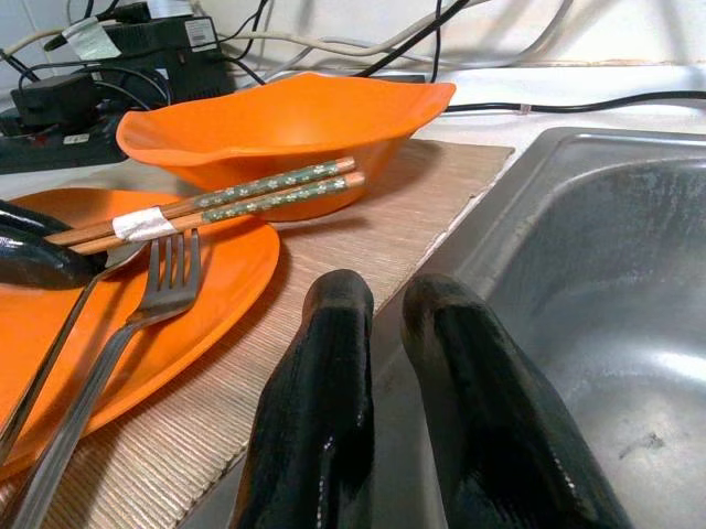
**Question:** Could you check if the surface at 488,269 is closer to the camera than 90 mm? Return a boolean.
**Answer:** False

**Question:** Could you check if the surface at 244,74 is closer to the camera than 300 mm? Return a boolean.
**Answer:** False

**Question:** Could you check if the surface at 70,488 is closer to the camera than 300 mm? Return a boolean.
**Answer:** True

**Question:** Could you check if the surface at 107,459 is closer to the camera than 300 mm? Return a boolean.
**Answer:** True

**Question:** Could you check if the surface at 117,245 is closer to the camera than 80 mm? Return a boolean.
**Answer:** False

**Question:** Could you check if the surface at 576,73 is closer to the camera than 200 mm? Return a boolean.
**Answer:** False

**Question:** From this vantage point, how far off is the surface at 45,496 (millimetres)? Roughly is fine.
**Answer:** 108 mm.

